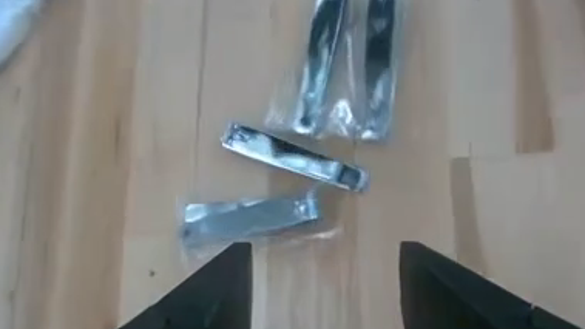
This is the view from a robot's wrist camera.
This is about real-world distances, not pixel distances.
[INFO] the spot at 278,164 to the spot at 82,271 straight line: 13.3 cm
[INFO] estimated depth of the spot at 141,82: 30.0 cm
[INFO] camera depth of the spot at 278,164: 25.3 cm
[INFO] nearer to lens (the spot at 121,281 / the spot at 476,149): the spot at 476,149
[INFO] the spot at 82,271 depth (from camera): 28.4 cm
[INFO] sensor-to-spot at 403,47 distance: 25.2 cm
